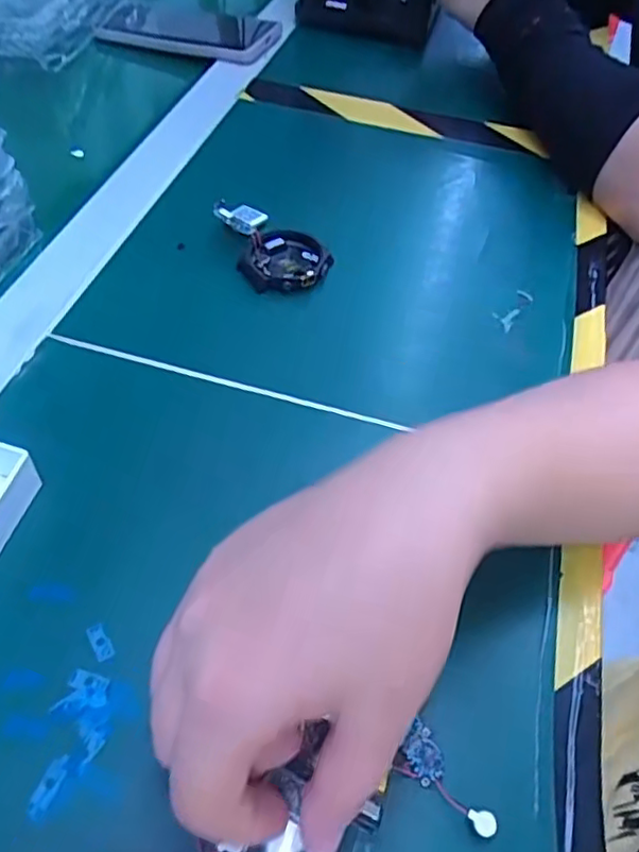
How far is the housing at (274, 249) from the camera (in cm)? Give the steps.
Endpoints: (213, 208), (331, 267)
True size ≈ 8.4 cm
Size in pixels = √((331 - 213)² + (267 - 208)²) = 132 px
Focal length ≈ 640 px
Distance = focal length × true size / size in pixels = 640 × 8.4 / 132 = 40.7 cm
